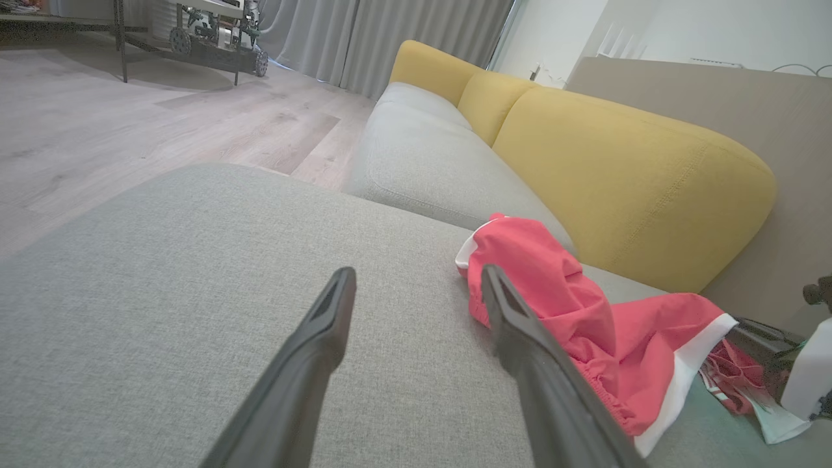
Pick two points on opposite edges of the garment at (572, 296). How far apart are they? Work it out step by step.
Actual size ≈ 25.1 cm
Edge pixels: (482, 226), (689, 388)
Size in pixels = √((689 − 482)² + (388 − 226)²) = 263 px
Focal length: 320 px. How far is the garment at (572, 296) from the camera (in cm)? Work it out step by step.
Depth = focal length × actual size ÷ size in pixels = 320 × 25.1 ÷ 263 = 30.5 cm
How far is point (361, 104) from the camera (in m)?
3.02
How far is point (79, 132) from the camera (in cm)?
101.3
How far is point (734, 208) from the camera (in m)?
0.65
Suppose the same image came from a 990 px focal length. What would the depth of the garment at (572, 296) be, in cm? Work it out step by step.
Depth = focal length × actual size ÷ size in pixels = 990 × 25.1 ÷ 263 = 94.5 cm
